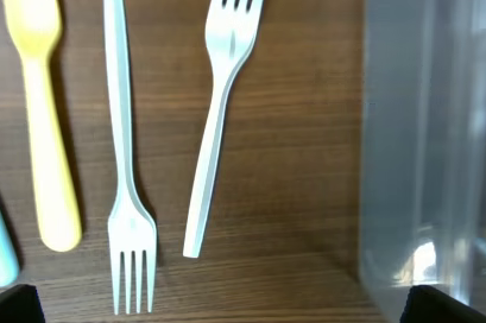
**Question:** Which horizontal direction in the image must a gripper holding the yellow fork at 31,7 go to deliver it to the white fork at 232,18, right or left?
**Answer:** right

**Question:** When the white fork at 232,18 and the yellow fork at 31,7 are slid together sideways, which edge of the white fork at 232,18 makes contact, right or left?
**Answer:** left

